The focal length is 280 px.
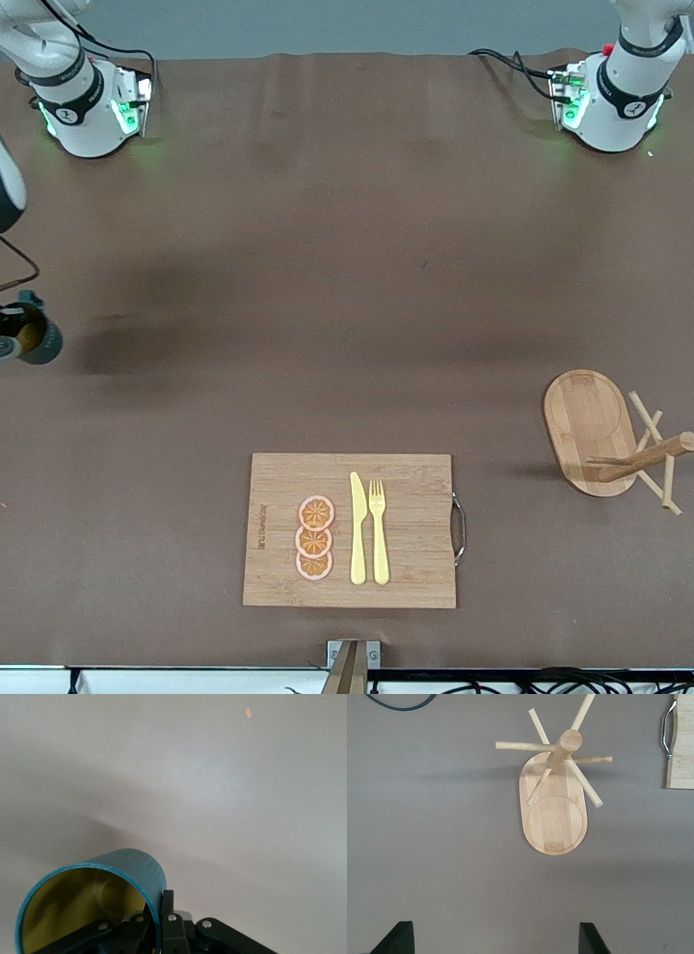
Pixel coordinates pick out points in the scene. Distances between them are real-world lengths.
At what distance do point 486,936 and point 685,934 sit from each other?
0.451m

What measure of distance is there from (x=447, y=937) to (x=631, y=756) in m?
0.570

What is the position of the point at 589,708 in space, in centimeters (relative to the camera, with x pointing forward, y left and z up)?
(59.2, -14.4, 23.9)

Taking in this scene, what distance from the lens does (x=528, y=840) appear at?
1.984 feet

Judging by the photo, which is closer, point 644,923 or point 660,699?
point 660,699

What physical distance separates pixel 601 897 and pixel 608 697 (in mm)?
427

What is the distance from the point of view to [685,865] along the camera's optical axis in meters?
0.619

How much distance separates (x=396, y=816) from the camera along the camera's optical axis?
23.92 inches

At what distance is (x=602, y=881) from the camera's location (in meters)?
0.621

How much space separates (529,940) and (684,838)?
410mm

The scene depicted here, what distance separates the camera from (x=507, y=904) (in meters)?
0.624

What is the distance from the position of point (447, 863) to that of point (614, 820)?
37.7 centimetres

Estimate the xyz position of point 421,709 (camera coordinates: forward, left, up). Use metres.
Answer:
(0.591, 0.209, 0.241)

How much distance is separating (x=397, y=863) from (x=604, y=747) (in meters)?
0.516

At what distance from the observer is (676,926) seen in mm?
629

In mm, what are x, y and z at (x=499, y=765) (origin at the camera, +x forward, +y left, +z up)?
(601, 45, 124)

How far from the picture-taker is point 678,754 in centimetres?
58.4

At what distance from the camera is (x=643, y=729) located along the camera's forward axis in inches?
23.45

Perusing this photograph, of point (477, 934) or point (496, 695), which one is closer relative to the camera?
point (496, 695)

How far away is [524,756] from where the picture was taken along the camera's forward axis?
0.599 metres
